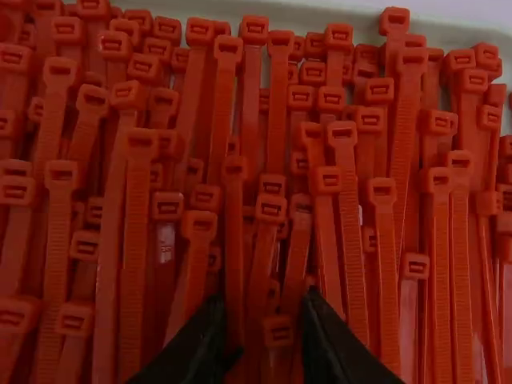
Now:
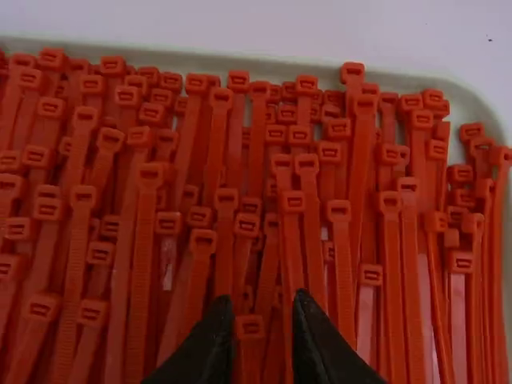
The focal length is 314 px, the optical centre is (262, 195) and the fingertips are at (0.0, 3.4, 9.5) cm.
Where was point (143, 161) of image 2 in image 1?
[132, 126]
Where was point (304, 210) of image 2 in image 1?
[340, 189]
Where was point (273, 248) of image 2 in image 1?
[301, 236]
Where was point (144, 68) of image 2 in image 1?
[133, 11]
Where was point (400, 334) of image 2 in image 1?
[447, 333]
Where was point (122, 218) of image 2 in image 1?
[107, 200]
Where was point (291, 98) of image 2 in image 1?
[317, 53]
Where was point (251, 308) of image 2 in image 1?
[277, 309]
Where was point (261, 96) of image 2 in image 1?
[282, 49]
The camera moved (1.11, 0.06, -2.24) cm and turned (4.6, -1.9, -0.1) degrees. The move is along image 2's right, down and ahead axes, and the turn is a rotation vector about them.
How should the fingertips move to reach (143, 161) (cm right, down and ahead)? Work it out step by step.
Same point in image 1: (132, 126)
Lens distortion: small
Corrected for the turn = (132, 126) rotated by (-4.6, 1.9, 0.1) degrees = (146, 153)
Shift in y = 153 - 161 = -8 px, too small to triangulate
Depth ≈ 11.8 cm
Right of the camera = (x - centre x) * depth / focal length = (143 - 262) * 11.8 / 314 = -4.5 cm
Down from the camera = (y - centre y) * depth / focal length = (161 - 195) * 11.8 / 314 = -1.3 cm
From the fingertips = (right, down, depth) - fingertips = (-4.5, -1.3, 11.8) - (0.0, 3.4, 9.5) = (-4.5, -4.7, 2.3) cm
Between the fingers? no
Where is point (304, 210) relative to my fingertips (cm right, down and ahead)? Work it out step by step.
Same point in image 1: (340, 189)
Lens distortion: small
Corrected for the turn = (340, 189) rotated by (-4.6, 1.9, 0.1) degrees = (351, 214)
Shift in x = 351 - 304 = 47 px
Pixels from centre = 351 - 262 = 89 px
Depth = (focal length * move right - pixels from centre * move ahead) / shift = (314 * 1.11 - 89 * (-2.24)) / 47 = (348.54 - (-199.36)) / 47 = 547.9 / 47 = 11.7 cm
Right of the camera = (x - centre x) * depth / focal length = (304 - 262) * 11.7 / 314 = 1.6 cm
Down from the camera = (y - centre y) * depth / focal length = (210 - 195) * 11.7 / 314 = 0.6 cm
From the fingertips = (right, down, depth) - fingertips = (1.6, 0.6, 11.7) - (0.0, 3.4, 9.5) = (1.6, -2.8, 2.2) cm
Between the fingers? no
